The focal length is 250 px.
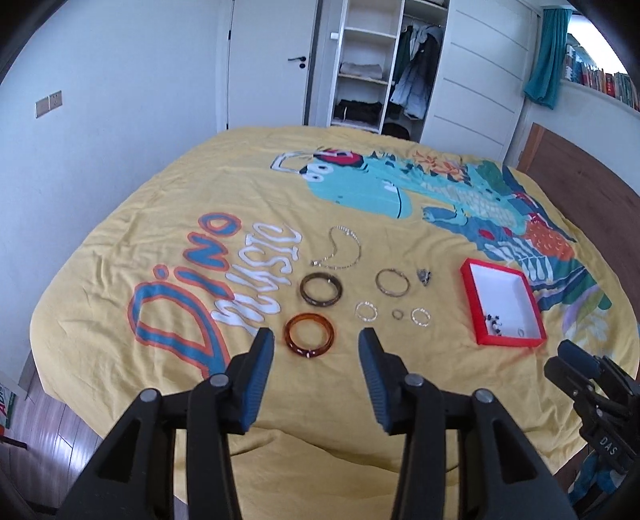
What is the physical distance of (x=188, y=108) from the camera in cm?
151.6

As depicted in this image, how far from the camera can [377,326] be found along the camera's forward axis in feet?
1.29

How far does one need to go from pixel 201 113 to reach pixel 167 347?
2241 millimetres

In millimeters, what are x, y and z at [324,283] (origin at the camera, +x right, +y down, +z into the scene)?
(13, 24, 451)

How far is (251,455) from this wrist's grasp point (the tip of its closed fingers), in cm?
21.0

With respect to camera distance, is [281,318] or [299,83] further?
[299,83]

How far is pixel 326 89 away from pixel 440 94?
3.167 feet

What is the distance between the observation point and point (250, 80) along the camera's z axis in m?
1.67

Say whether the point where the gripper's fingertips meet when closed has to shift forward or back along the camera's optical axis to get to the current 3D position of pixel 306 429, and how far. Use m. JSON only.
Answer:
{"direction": "forward", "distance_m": 0.131}

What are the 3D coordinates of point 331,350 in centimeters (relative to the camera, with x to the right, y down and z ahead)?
(2.2, 12.1, 35.4)

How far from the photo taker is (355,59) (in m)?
1.44

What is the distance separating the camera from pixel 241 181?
0.67 metres

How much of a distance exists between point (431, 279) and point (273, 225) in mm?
367

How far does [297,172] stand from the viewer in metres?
0.75

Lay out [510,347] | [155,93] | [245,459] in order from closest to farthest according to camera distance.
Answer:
[245,459] < [510,347] < [155,93]

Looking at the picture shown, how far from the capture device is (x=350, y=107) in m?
1.51

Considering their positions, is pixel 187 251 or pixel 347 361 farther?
pixel 187 251

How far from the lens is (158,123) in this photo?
1255 millimetres

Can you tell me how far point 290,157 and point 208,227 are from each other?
1.610 ft

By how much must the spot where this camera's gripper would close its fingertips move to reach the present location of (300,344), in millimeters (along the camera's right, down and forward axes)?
(-25, 76, 225)

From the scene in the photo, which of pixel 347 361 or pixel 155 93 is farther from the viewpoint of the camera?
pixel 155 93

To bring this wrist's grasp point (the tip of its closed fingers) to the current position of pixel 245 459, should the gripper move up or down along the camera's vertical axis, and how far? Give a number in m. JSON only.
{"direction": "down", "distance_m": 0.181}

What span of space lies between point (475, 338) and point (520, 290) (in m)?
0.25

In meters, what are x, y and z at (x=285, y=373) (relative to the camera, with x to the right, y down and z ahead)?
(-0.043, 0.144, 0.319)

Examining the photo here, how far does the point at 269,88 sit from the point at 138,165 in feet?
4.16

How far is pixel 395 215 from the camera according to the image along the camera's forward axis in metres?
0.63

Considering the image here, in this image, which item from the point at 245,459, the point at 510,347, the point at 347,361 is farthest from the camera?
the point at 510,347
